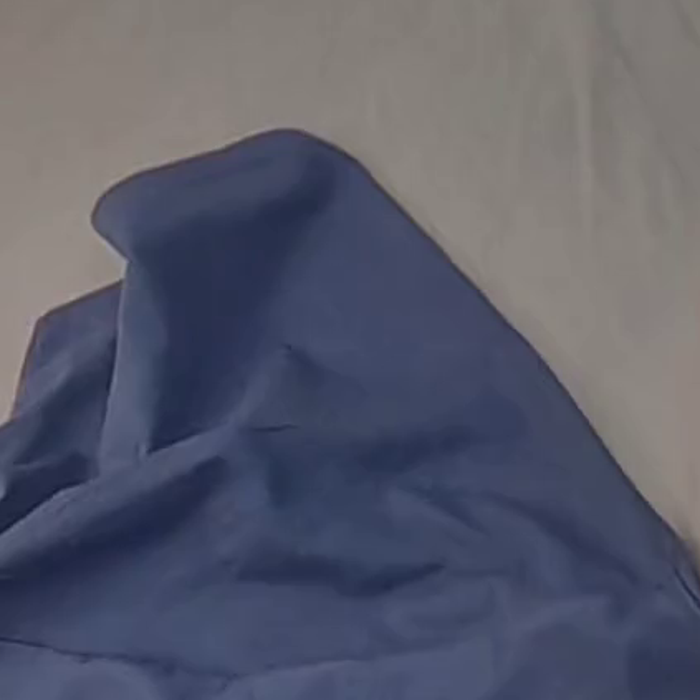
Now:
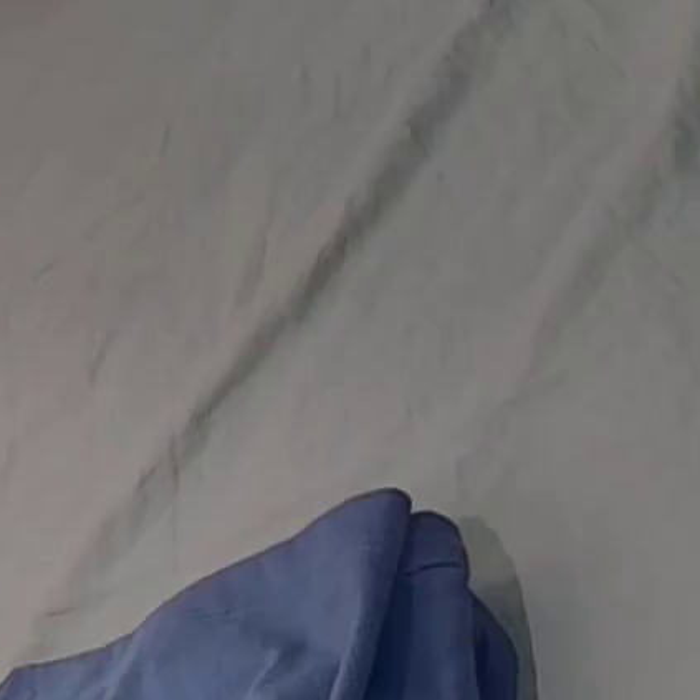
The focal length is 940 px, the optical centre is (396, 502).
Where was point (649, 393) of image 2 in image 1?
out of view
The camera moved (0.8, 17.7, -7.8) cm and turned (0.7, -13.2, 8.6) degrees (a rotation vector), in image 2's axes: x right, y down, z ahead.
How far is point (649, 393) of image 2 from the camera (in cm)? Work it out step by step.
Same point in image 1: out of view, so can't triangulate
Depth by eye ~ 23.9 cm
